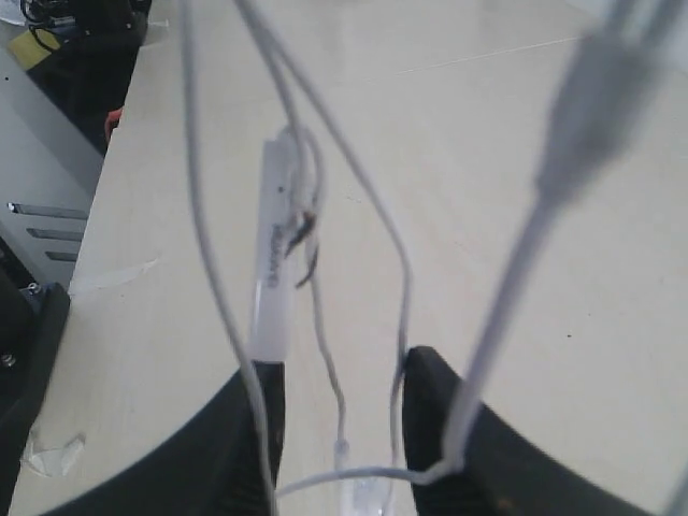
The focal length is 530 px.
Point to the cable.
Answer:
(405, 281)

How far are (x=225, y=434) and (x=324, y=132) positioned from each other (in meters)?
0.59

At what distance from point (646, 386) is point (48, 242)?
1.46m

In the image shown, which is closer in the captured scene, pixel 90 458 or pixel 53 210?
pixel 90 458

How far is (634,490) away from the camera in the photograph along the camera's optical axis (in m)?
0.30

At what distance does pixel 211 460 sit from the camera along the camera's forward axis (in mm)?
73

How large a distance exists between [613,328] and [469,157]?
24.4 cm

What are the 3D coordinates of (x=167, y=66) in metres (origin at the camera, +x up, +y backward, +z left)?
(0.281, -0.874, 0.286)

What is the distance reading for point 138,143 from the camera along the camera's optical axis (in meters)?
0.68

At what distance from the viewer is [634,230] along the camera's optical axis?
0.46 m

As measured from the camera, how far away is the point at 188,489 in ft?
0.21

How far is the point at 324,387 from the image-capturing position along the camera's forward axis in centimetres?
37.4

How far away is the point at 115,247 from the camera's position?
0.53 metres

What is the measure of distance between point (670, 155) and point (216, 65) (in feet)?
2.11

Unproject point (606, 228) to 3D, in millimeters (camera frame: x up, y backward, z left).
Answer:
(8, -461, -228)

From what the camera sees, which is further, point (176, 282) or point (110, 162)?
point (110, 162)

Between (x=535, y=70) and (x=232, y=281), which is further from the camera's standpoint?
(x=535, y=70)

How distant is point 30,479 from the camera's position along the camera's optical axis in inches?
13.60
